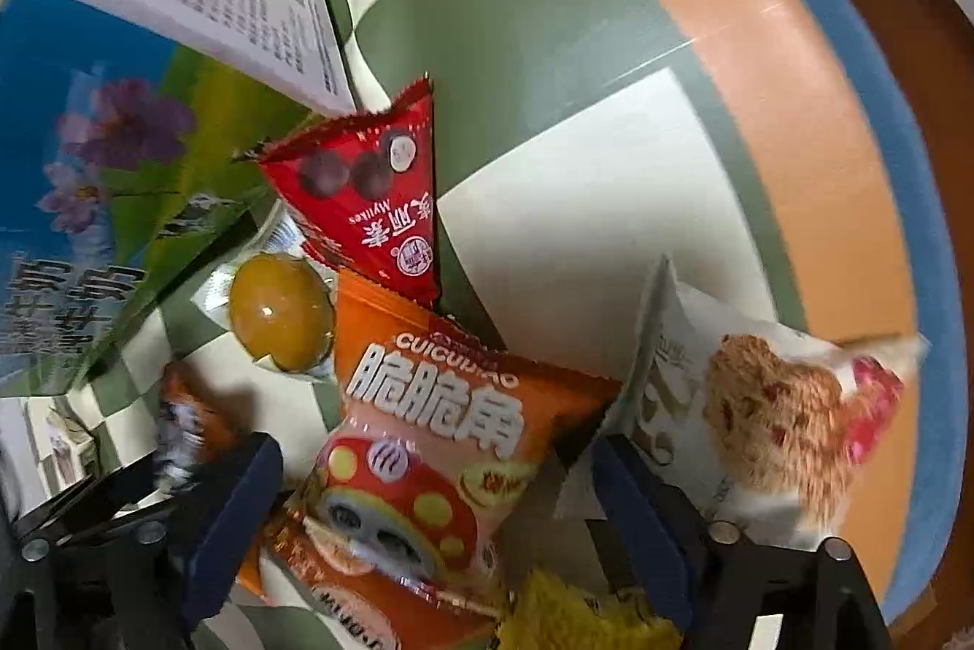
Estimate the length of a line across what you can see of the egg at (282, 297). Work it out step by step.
Actual span ≈ 4.1 cm
Edge pixels: (273, 371), (288, 254)
Span in pixels = √((288 − 273)² + (371 − 254)²) = 118 px
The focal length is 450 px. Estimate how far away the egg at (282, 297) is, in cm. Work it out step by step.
Distance = focal length × actual span ÷ span in pixels = 450 × 4.1 ÷ 118 = 15.6 cm
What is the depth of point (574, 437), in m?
0.115
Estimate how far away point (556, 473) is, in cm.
12.0
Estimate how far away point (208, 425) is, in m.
0.163
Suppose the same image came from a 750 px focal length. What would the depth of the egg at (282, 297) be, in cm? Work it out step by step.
Distance = focal length × actual span ÷ span in pixels = 750 × 4.1 ÷ 118 = 26.1 cm
